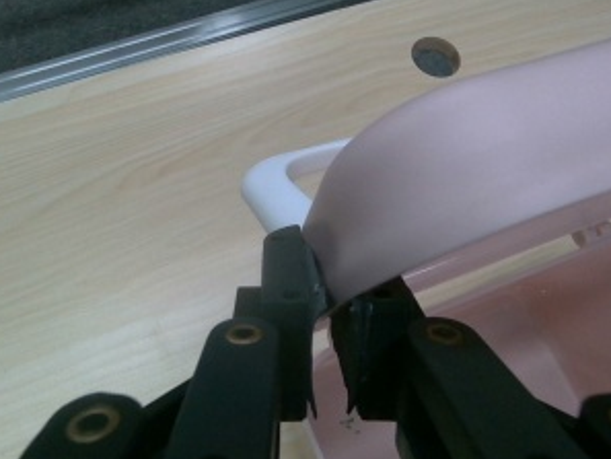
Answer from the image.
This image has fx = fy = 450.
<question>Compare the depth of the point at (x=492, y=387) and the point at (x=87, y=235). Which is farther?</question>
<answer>The point at (x=87, y=235) lies farther out.</answer>
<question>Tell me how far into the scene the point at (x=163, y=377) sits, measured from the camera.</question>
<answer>That's 30.8 cm.</answer>
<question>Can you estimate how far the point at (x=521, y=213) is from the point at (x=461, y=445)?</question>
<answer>It comes to 3.4 cm.</answer>
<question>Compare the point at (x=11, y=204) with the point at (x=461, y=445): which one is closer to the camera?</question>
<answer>The point at (x=461, y=445) is closest.</answer>
